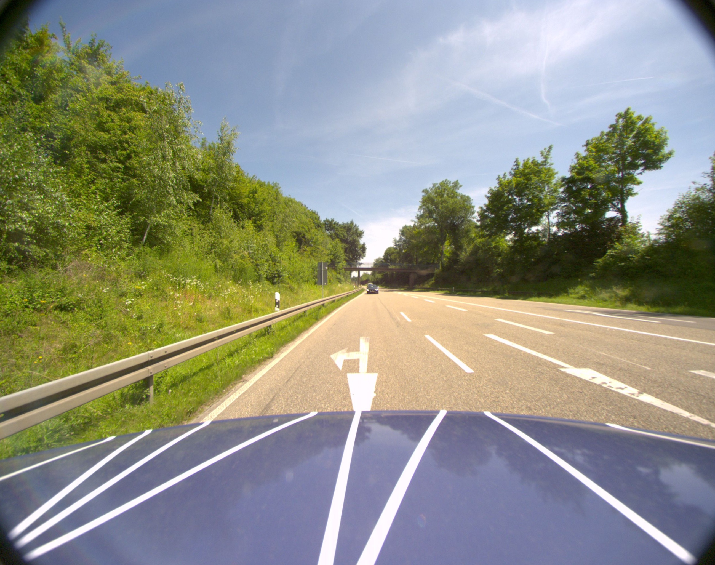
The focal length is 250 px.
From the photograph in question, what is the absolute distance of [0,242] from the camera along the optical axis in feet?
20.3

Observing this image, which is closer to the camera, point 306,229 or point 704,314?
point 704,314

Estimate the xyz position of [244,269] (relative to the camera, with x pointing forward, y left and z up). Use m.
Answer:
(16.03, 7.32, 1.01)

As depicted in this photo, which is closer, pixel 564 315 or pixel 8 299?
pixel 8 299

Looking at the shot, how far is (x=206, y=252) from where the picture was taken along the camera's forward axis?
14838 mm

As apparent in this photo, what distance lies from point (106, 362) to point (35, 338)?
141 cm

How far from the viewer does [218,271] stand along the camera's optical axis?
14306 millimetres

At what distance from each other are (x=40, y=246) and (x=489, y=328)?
1340cm

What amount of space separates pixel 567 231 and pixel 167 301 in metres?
30.9

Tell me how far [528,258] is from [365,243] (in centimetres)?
5389

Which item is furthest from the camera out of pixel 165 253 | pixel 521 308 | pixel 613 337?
pixel 521 308

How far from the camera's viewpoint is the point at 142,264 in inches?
398

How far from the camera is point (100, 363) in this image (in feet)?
16.9

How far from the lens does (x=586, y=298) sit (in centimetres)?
1895

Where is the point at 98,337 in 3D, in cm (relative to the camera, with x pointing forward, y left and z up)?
(568, 590, -117)

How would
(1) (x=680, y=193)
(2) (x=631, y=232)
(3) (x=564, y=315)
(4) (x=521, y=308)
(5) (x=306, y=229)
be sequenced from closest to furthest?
(3) (x=564, y=315) → (4) (x=521, y=308) → (1) (x=680, y=193) → (2) (x=631, y=232) → (5) (x=306, y=229)

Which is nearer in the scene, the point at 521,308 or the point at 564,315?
the point at 564,315

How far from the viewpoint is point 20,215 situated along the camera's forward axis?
266 inches

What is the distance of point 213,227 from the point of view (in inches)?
618

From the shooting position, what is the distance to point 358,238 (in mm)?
75033

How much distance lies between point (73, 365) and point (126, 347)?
1.24 metres

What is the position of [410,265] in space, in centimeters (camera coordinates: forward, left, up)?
(7186, -1470, 571)

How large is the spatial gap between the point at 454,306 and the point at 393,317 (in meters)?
6.20
